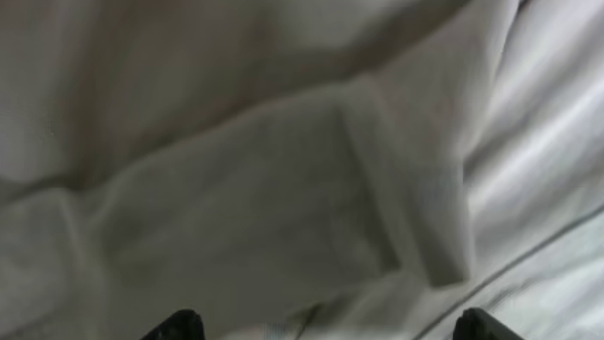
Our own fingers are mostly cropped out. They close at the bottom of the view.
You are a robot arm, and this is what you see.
<question>Distance of the cloth at (244, 119) from the gripper fingertips? Reply in plain English.</question>
<answer>Measured from the fingertips, the cloth at (244, 119) is 56 mm away.</answer>
